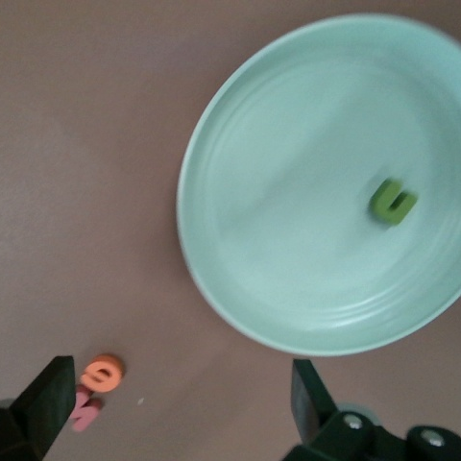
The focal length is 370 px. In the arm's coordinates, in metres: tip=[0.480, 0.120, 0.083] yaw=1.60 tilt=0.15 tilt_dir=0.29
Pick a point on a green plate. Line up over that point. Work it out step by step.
Green plate: at (286, 289)
Spot straight below the gripper: (188, 286)
Gap right in the image ≈ 0.066 m
Gap up in the image ≈ -0.002 m
Image right, in the arm's axes = (cos(yaw), sin(yaw)) = (cos(1.60), sin(1.60)) = (-0.029, 1.000)
Image up, in the arm's axes = (-sin(yaw), cos(yaw)) = (-1.000, -0.029)
Move = gap right · image right + gap up · image up = 0.066 · (-0.029, 1.000) + (-0.002) · (-1.000, -0.029) = (0.000, 0.066) m
New position = tip + move = (0.480, 0.120) + (0.000, 0.066) = (0.480, 0.186) m
Length of the move = √(0.000² + 0.066²) = 0.066 m
Lined up to begin with (within 0.02 m)? 0.066 ≥ 0.02, so no
